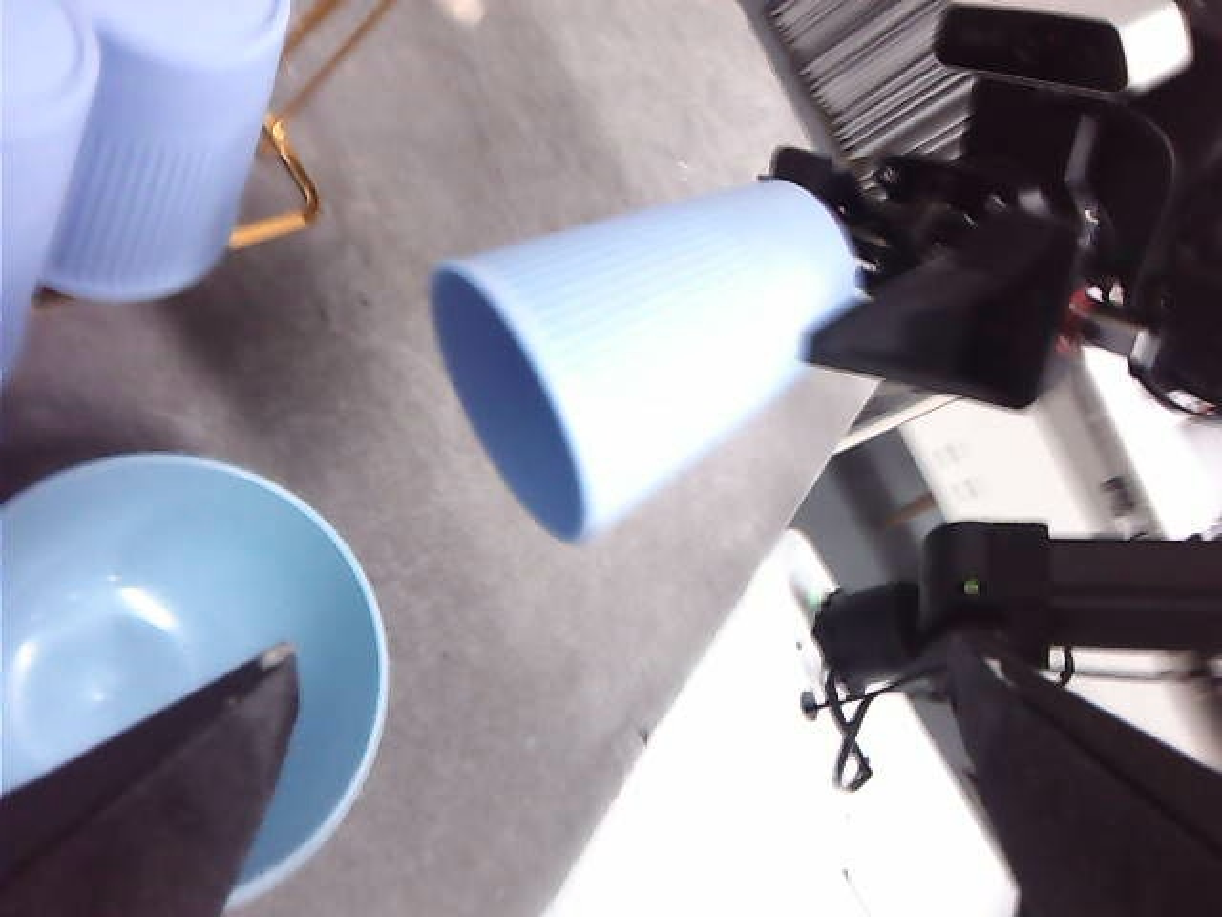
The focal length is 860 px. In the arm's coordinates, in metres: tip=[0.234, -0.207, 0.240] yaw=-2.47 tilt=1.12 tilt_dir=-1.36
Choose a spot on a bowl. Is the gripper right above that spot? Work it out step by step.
Bowl: at (134, 652)
Spot straight below the gripper: (130, 862)
Gap right in the picture: about -0.020 m
Gap up in the picture: about 0.055 m
Picture right, in the arm's axes = (cos(yaw), sin(yaw)) = (cos(-2.47), sin(-2.47)) = (-0.783, -0.622)
Picture up, in the arm's axes = (-sin(yaw), cos(yaw)) = (0.622, -0.783)
Move = gap right * picture right + gap up * picture up = -0.020 * (-0.783, -0.622) + 0.055 * (0.622, -0.783) = (0.050, -0.031) m
New position = tip + move = (0.234, -0.207) + (0.050, -0.031) = (0.284, -0.238) m
Distance to move = sqrt(0.050^2 + (-0.031)^2) = 0.059 m
Lined up (within 0.02 m)? 0.059 >= 0.02, so no
